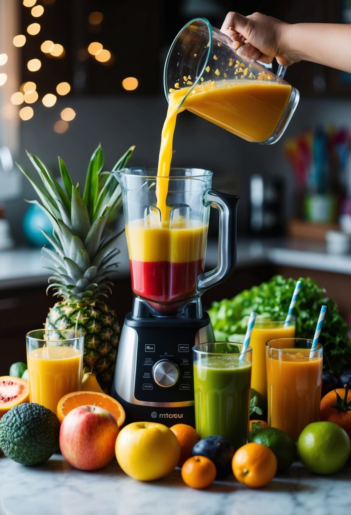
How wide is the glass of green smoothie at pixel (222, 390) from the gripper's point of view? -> approx. 0.08 m
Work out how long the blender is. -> approx. 0.37 m
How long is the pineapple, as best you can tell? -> approx. 0.38 m
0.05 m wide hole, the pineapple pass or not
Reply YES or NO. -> NO
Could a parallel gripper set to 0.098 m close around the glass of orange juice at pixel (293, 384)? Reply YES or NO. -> YES
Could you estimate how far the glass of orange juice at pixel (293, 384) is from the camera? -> approx. 1.33 m
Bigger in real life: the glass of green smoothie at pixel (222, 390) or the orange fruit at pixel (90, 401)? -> the glass of green smoothie
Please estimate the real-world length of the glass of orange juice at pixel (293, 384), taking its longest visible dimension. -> approx. 0.14 m
